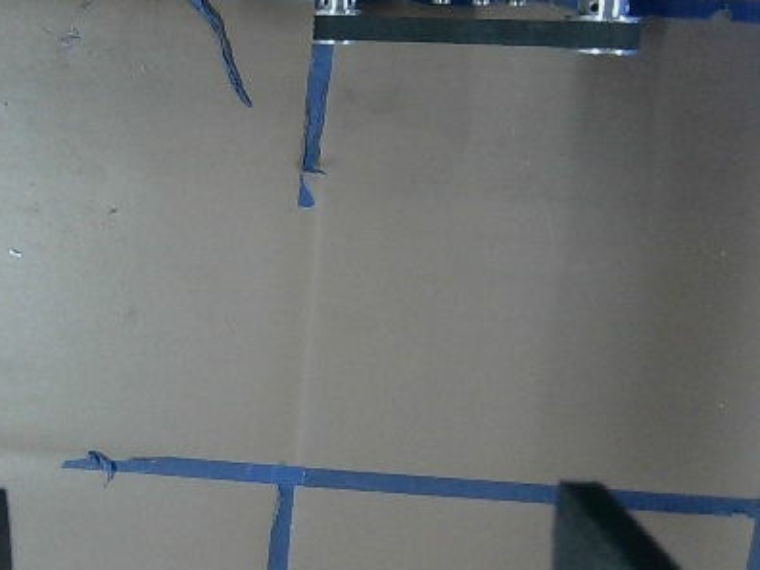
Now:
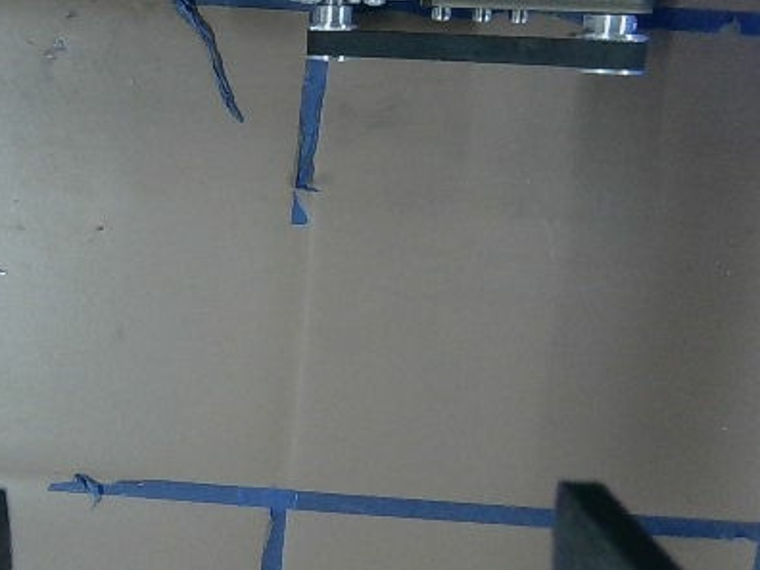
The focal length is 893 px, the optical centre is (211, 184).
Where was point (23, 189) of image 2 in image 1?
[39, 172]
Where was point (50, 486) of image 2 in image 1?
[65, 463]
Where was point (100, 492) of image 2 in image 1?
[113, 469]
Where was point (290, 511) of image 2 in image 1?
[298, 487]
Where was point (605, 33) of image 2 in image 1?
[599, 15]
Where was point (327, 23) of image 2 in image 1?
[332, 9]
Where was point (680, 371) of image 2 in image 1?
[677, 349]
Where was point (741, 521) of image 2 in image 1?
[739, 497]
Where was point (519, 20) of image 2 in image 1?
[516, 3]
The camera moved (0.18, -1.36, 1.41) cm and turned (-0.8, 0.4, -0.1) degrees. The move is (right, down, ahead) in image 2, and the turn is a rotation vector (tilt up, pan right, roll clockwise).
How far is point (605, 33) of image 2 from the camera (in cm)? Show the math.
In image 1: (599, 15)
Lens distortion: small
Corrected for the turn = (599, 15) rotated by (0.8, -0.4, 0.1) degrees = (593, 3)
Shift in y = 3 - 33 = -30 px
Pixels from centre = 3 - 184 = -181 px
Depth = (focal length * move down - pixels from centre * move ahead) / shift = (893 * (-1.36) - (-181) * 1.41) / (-30) = (-1214.48 - (-255.21)) / (-30) = -959.27 / (-30) = 32.0 cm
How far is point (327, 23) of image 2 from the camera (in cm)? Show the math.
In image 1: (332, 9)
Lens distortion: small
Corrected for the turn = (332, 9) rotated by (0.8, -0.4, 0.1) degrees = (326, -4)
Shift in y = -4 - 23 = -27 px
Pixels from centre = -4 - 184 = -188 px
Depth = (focal length * move down - pixels from centre * move ahead) / shift = (893 * (-1.36) - (-188) * 1.41) / (-27) = (-1214.48 - (-265.08)) / (-27) = -949.4 / (-27) = 35.2 cm
